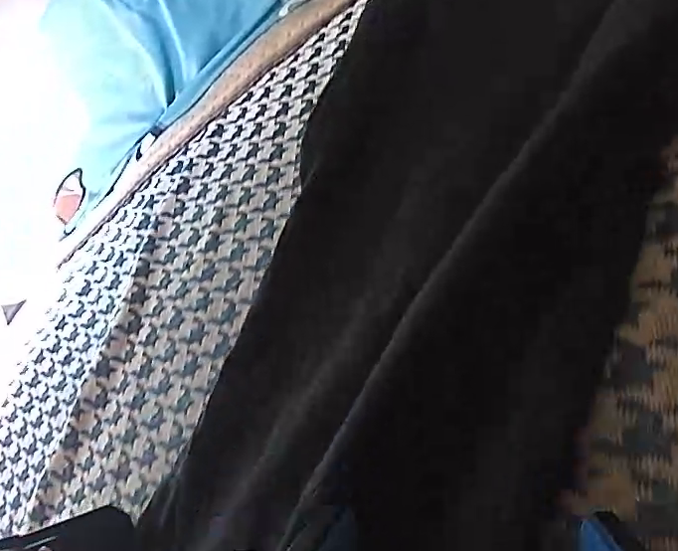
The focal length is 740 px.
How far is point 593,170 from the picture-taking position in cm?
21.6

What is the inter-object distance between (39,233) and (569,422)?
2.117ft

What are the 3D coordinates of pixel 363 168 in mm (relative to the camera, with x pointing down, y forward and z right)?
(-45, 315, 10)

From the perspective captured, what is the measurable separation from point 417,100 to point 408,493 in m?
0.177

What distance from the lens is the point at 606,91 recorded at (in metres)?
0.219

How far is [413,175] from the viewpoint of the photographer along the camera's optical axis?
30.1cm

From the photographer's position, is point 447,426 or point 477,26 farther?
point 477,26

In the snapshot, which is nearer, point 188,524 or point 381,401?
point 381,401

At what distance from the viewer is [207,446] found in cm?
29.6

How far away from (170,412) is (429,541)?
0.668 ft

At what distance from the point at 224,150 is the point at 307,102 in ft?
0.287

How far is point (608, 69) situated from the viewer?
0.724ft

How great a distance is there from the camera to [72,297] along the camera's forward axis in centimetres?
56.6

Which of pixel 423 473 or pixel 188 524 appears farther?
pixel 188 524

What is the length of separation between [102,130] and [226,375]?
1.332 ft

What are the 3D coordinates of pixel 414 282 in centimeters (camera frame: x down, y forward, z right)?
(0.3, 26.4, 2.7)

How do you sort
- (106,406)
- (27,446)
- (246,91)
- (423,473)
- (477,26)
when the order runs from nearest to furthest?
(423,473)
(477,26)
(106,406)
(27,446)
(246,91)

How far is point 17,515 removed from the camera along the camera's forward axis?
1.433ft

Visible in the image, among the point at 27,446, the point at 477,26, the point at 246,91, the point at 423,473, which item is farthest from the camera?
the point at 246,91

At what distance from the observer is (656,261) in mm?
197

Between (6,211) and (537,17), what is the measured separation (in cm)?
60.3

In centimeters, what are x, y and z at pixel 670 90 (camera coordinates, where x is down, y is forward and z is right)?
(-6.2, 21.8, 10.4)

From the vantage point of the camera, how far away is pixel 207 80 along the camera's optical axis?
57.2 centimetres
